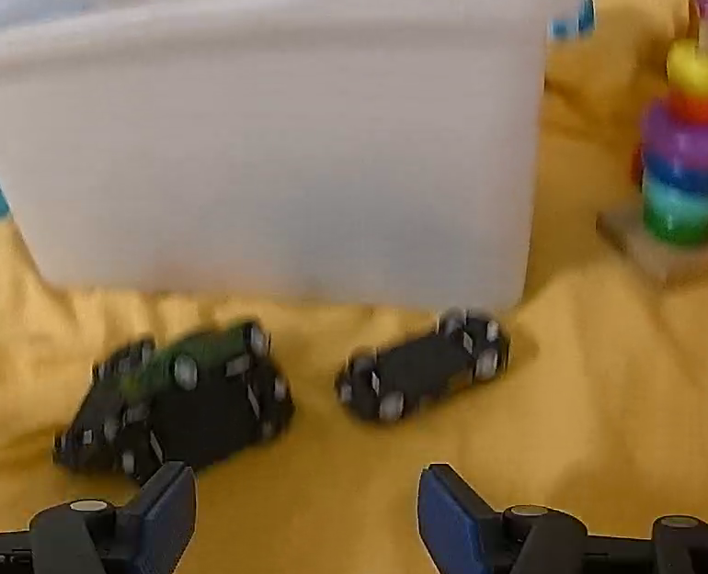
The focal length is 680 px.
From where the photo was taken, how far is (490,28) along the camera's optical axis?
0.666 feet

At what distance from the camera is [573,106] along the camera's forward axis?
1.289 feet

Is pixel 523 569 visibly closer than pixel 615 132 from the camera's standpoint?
Yes

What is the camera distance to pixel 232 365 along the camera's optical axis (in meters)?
0.242

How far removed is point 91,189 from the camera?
283mm

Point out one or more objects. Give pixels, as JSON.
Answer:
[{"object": "ring stacking toy", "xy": [690, 151]}]

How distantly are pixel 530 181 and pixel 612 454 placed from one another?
10.3 centimetres

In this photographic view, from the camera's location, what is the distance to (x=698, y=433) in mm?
217

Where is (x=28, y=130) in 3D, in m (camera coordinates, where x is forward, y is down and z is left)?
(0.267, -0.069, 0.139)

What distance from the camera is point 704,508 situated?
0.630 feet

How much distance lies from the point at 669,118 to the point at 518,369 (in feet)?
0.441

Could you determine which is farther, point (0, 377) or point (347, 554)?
point (0, 377)

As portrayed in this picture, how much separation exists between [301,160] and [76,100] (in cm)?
9.4

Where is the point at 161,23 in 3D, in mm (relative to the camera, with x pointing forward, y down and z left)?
(212, -89, 63)

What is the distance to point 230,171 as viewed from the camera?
0.858 feet

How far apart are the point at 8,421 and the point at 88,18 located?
16.6cm

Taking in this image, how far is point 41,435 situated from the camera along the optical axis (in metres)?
0.250
